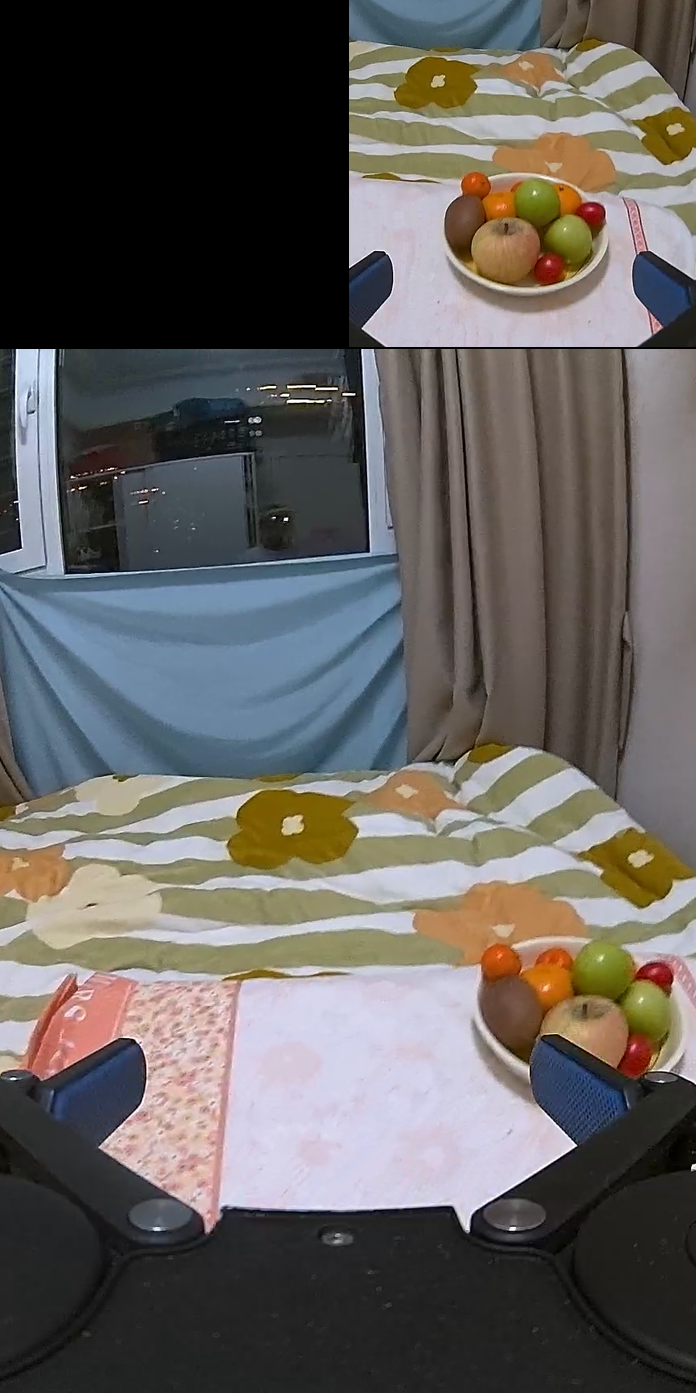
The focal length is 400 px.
Which is nearer to us in this shot, the flowered green-striped quilt at (450,110) or the brown kiwi at (465,221)? Reply in plain English. The brown kiwi is closer.
Let me know the depth of the pink cloth at (418,261). A rough figure will do. Reply in plain English. Maybe 462 millimeters.
I want the one farther from the camera, the yellow-red apple at (505,250) or the spot at pixel (391,213). Reply in plain English. The spot at pixel (391,213) lies farther out.
Quick one: depth of the spot at pixel (554,33)? A rough figure will do. Reply in plain English. Looks like 1488 millimeters.
How much more distant from the viewpoint is the spot at pixel (626,0) than the spot at pixel (669,252)? A rough figure will do. Reply in plain English. I'd say 848 millimeters.
Please give distance of the spot at pixel (554,33) from the spot at pixel (625,176). A rough figure will do. Reply in plain English. Roughly 808 millimeters.
Tell me by how much the spot at pixel (625,176) is farther from the camera than the spot at pixel (690,260). A rough figure will do. Reply in plain English. by 459 millimeters
Next: the cream bowl at (598,256) or the spot at pixel (590,61), which is closer to the camera? Reply in plain English. It looks like the cream bowl at (598,256) is nearer.
